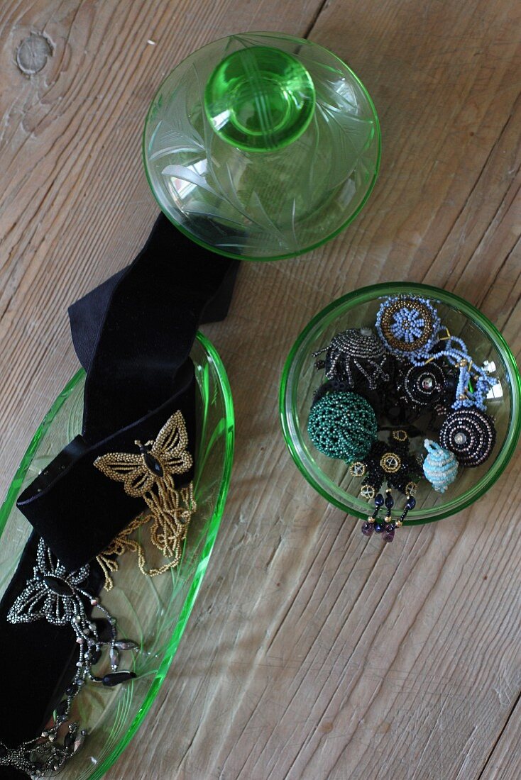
The light blue beaded egg has a width of 1.7 cm.
The span of the light blue beaded egg along its longest direction is 2.6 cm.
The segment joining the light blue beaded egg at (439, 466) and the upturned green glass bowl at (262, 145) has a length of 18.0 cm.
